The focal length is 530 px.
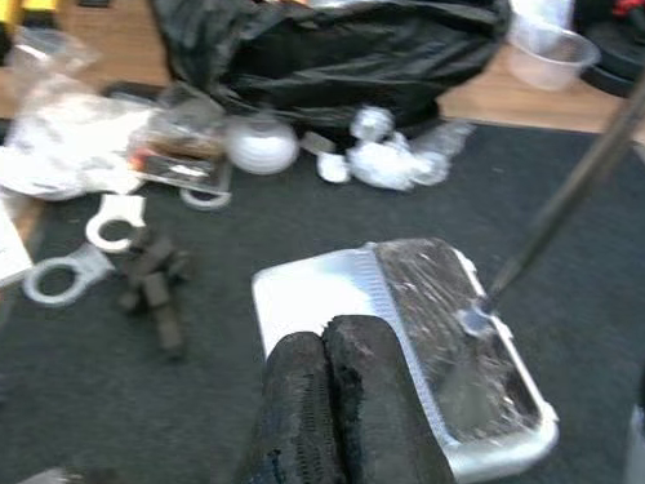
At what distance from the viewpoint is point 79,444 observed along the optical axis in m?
0.449

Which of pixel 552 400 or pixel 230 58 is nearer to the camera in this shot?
pixel 552 400

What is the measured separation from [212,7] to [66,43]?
359 mm

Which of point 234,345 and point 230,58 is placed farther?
point 230,58

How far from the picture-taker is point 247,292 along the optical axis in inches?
22.95

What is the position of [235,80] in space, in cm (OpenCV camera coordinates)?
(-10.9, -20.2, 65.8)

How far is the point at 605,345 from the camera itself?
617 millimetres

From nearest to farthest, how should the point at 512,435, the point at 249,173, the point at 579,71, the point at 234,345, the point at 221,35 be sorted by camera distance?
the point at 512,435 → the point at 234,345 → the point at 221,35 → the point at 249,173 → the point at 579,71

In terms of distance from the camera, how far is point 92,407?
0.471 meters

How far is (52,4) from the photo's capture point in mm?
868

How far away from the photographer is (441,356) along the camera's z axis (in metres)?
0.482

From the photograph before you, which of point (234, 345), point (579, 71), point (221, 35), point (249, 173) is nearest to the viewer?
point (234, 345)

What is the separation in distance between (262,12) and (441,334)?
443 mm

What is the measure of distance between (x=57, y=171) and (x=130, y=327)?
230mm

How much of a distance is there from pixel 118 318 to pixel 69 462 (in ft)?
0.486

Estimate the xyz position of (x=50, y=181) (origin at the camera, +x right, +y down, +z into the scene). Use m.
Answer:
(-0.321, -0.072, 0.605)

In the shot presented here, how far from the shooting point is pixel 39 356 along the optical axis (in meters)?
0.495

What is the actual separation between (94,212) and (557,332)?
1.870 ft

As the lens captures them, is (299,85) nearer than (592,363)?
No

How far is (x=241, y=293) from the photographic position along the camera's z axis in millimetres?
580

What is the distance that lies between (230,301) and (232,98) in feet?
0.821

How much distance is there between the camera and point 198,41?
1.986ft

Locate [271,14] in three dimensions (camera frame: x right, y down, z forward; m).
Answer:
(-0.063, -0.278, 0.647)
